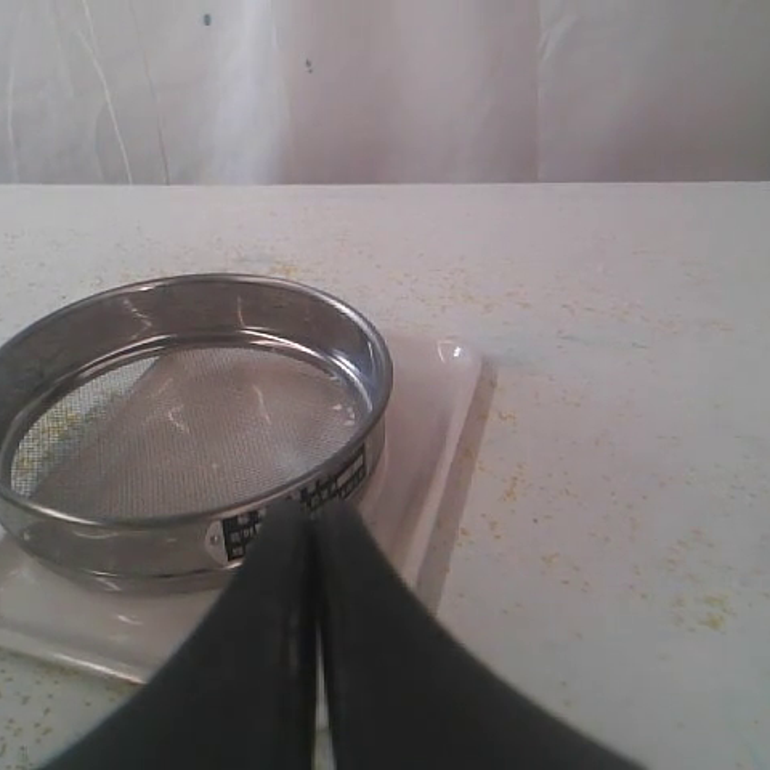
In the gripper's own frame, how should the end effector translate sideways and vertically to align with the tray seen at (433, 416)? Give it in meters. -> right 0.076, down 0.108
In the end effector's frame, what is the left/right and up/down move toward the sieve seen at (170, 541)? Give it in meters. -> left 0.048, down 0.103
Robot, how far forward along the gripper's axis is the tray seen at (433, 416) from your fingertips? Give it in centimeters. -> 28.6
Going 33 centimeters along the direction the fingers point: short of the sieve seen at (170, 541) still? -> no
